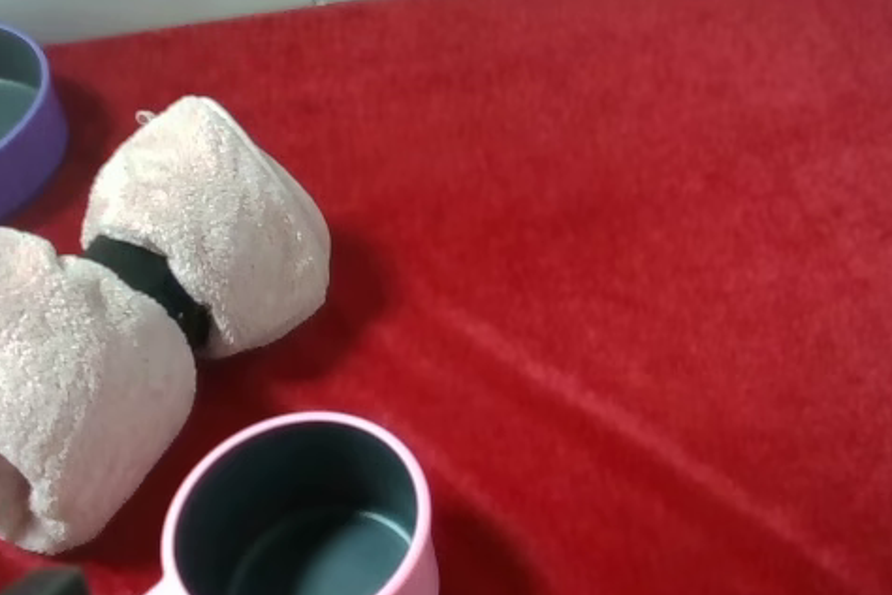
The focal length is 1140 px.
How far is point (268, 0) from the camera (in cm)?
65.6
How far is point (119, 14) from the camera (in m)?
0.648
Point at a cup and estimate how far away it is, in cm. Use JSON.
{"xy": [296, 541], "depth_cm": 42.0}
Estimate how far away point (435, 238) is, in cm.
52.1
